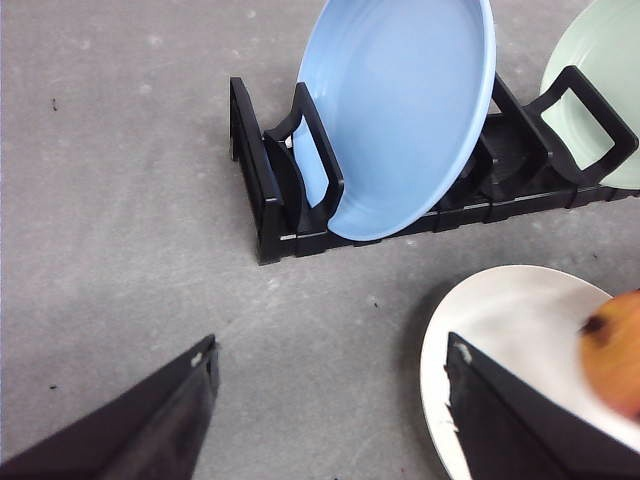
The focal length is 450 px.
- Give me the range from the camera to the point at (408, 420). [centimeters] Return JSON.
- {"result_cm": 30.7}
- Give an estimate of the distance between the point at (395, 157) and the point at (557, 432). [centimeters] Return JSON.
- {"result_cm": 26.6}
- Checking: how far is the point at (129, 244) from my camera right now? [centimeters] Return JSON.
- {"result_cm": 34.2}
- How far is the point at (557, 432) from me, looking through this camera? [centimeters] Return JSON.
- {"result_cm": 8.0}
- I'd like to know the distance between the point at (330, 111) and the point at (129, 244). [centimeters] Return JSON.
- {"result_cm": 19.4}
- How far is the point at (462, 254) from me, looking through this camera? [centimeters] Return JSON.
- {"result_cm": 39.3}
